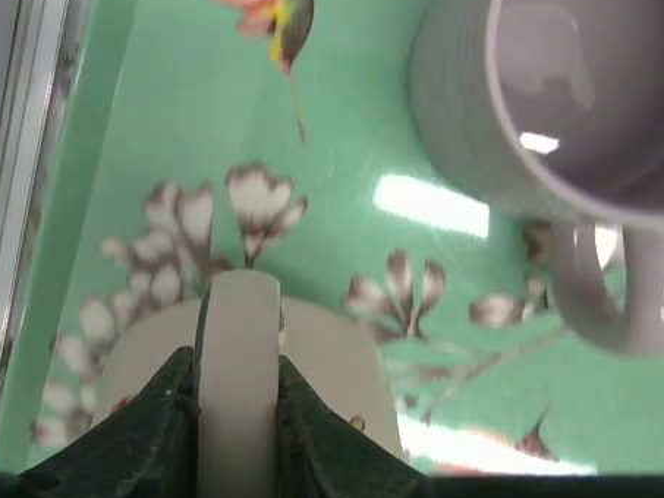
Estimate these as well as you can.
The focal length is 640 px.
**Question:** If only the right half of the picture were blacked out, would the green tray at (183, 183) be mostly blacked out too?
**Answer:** no

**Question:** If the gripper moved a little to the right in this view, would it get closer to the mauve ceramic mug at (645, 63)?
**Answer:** yes

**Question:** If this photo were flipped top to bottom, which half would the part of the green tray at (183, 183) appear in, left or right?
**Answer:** left

